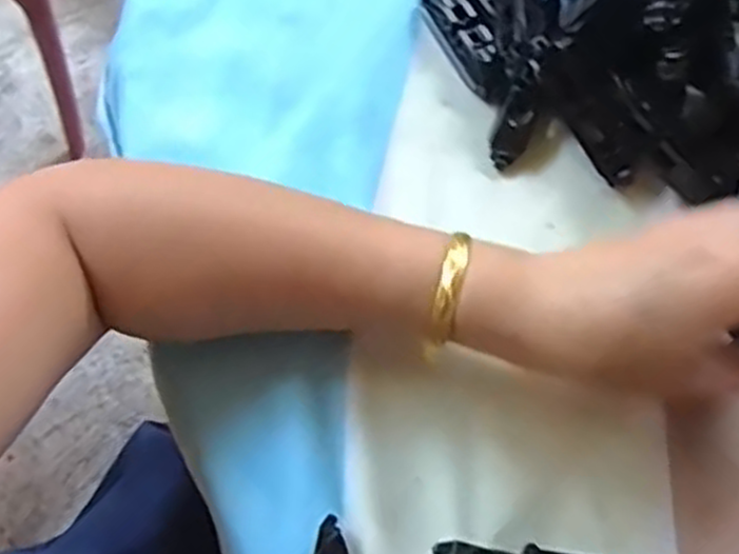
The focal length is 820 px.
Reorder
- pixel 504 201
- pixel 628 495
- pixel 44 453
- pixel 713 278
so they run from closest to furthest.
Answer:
pixel 713 278 < pixel 628 495 < pixel 504 201 < pixel 44 453

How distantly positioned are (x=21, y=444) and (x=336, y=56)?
946 mm

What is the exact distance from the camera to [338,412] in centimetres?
36.0

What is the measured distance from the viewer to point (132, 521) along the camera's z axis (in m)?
0.432

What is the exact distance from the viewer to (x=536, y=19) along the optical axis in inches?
16.44

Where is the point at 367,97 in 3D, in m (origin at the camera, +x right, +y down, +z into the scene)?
(-0.001, -0.095, 0.433)

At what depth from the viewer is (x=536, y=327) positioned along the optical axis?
1.022ft

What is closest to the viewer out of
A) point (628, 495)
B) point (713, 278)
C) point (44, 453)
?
point (713, 278)

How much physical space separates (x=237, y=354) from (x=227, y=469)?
0.167 feet

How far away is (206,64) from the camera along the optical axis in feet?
1.431

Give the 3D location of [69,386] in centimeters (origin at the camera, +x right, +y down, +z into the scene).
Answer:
(-45.2, 16.5, 119.6)

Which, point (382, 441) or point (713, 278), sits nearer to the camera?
point (713, 278)

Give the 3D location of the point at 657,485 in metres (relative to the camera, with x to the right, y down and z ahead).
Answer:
(0.119, 0.086, 0.350)

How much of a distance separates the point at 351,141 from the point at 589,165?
0.397ft

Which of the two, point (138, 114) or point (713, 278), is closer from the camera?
point (713, 278)

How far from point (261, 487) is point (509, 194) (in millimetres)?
186

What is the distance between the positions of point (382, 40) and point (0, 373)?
0.266m

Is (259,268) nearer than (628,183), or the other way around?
(259,268)

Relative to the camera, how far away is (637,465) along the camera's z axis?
35.4 cm

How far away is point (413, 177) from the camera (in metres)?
0.414

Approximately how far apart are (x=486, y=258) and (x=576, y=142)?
0.133 m

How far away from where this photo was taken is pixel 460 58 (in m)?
0.440

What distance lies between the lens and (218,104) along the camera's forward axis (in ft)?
1.395
